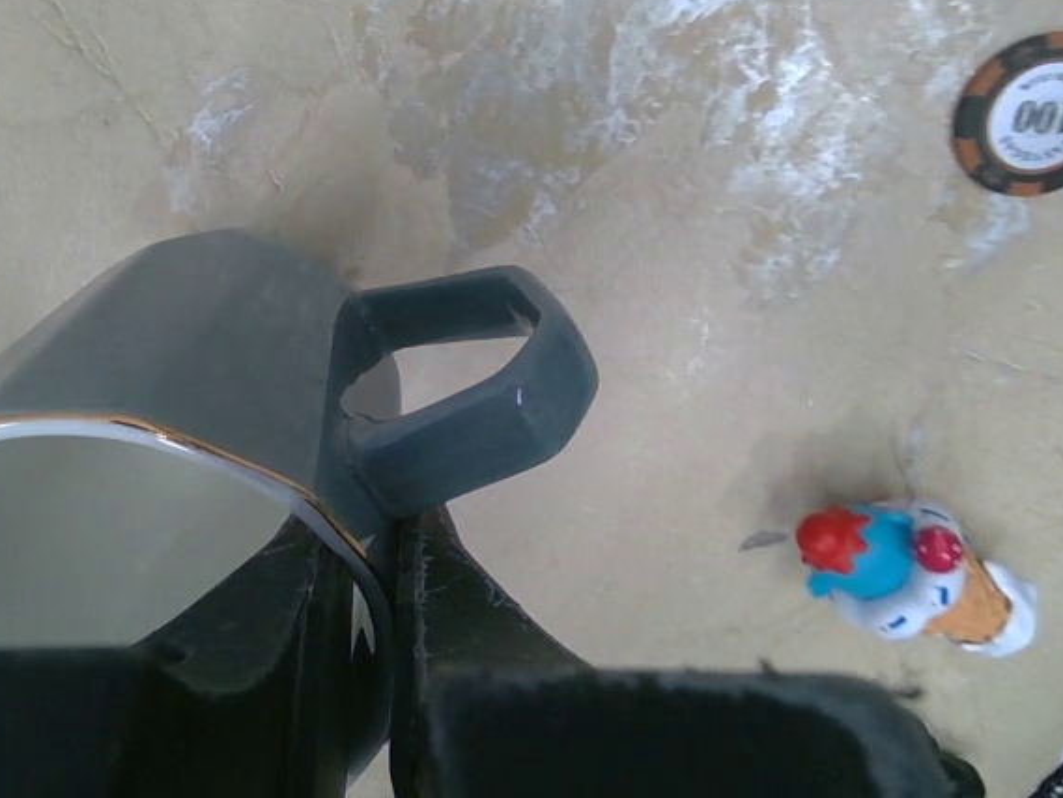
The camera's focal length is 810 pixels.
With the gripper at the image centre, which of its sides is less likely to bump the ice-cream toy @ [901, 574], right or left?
Left
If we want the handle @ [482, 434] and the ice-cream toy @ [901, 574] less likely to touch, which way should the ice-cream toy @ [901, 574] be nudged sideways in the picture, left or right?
Right
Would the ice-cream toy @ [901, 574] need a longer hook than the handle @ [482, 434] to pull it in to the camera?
Yes
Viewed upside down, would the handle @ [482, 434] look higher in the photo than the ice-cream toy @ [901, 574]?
No
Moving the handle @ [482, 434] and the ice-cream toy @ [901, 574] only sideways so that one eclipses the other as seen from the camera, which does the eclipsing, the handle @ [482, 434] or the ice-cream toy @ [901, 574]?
The handle
